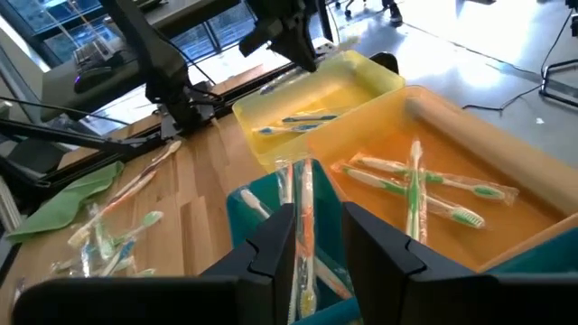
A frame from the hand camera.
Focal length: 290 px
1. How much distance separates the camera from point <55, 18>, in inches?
Maybe 110.6in.
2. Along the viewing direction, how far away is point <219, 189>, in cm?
Roughly 48.9cm.
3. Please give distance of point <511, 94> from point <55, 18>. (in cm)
Approximately 387.2cm.
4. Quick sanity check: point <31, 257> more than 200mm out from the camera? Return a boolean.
True
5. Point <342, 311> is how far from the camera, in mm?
241mm from the camera.
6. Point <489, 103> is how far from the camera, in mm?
The depth is 1645mm.
